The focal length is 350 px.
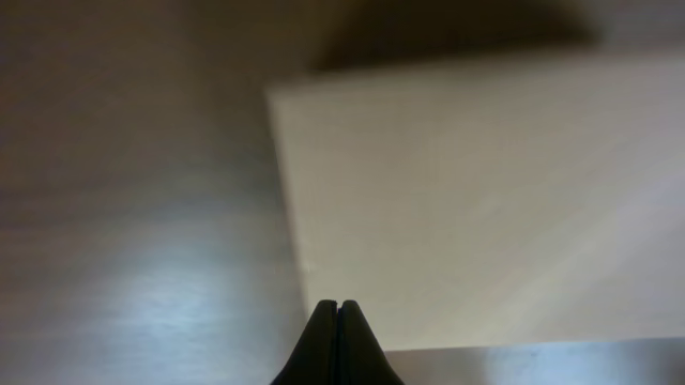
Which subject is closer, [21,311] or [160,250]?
[160,250]

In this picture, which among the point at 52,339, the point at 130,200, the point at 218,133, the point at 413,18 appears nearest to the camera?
the point at 413,18

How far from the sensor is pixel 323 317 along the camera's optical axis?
3.14 inches

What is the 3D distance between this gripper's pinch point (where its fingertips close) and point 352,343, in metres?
0.027

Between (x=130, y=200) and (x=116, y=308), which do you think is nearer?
(x=130, y=200)

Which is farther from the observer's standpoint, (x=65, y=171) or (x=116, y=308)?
(x=116, y=308)

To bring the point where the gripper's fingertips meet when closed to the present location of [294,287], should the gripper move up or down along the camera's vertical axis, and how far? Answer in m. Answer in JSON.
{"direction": "down", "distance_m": 0.045}

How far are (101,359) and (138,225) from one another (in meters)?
0.158

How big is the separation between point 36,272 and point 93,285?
4.9cm

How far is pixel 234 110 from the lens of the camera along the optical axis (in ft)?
0.801

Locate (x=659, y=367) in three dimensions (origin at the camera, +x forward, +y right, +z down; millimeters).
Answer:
(312, 286, 157)

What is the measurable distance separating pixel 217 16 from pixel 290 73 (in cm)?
5.8

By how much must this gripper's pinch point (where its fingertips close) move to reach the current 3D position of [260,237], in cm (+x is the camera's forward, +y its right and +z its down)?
(18.3, -6.5, 0.2)

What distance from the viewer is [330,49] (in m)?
0.228

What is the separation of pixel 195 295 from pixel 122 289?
0.064 meters

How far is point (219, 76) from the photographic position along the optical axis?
23.6 centimetres

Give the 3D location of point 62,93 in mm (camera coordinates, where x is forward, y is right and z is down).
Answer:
(243, -199, -71)

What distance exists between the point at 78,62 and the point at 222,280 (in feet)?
0.626

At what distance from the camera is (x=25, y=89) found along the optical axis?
0.798ft

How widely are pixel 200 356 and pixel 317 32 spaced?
0.983ft

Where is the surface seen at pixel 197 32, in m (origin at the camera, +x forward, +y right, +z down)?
(0.227, -0.096, -0.106)

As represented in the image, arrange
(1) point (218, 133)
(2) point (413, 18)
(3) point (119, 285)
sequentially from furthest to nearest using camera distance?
(3) point (119, 285)
(1) point (218, 133)
(2) point (413, 18)

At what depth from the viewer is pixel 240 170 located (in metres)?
0.259

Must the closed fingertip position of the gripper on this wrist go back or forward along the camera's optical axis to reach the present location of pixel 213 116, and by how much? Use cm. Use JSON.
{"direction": "forward", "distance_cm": 15.1}

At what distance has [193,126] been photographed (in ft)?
0.816

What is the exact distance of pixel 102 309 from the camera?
308mm

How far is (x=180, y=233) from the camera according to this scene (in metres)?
0.279
